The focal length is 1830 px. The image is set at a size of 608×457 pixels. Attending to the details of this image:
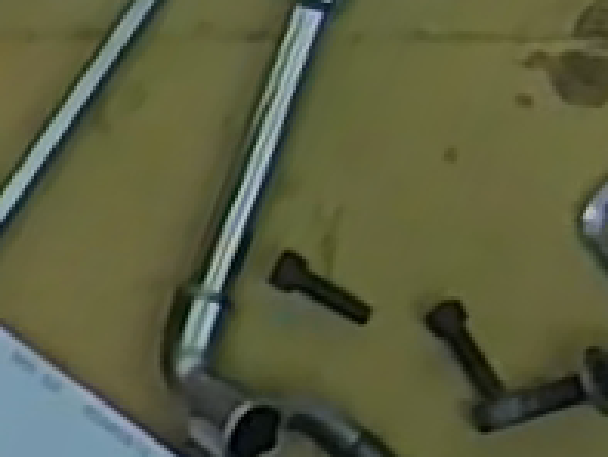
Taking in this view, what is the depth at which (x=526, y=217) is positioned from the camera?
1.472 feet

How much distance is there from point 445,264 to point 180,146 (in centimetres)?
7.1

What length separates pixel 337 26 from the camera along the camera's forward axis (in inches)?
17.90

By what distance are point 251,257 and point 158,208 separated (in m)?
0.026

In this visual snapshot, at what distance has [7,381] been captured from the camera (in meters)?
0.433

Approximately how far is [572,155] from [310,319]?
0.076 meters

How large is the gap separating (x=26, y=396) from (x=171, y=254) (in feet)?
0.158

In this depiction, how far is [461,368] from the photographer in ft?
1.473

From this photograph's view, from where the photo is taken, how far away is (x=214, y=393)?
428 millimetres

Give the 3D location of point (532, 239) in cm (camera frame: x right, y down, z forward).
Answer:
(5.6, 0.3, 44.8)

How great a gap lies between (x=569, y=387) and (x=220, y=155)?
0.102 metres

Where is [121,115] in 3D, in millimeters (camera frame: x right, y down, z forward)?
(-44, -27, 447)

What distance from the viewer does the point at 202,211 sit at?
44.3 cm

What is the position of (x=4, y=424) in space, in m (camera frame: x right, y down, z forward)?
(-0.070, 0.046, 0.431)

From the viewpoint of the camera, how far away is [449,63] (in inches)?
17.82

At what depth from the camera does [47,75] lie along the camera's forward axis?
43.8 cm

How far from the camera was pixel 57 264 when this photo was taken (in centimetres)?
44.3

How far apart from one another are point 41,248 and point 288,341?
64 millimetres
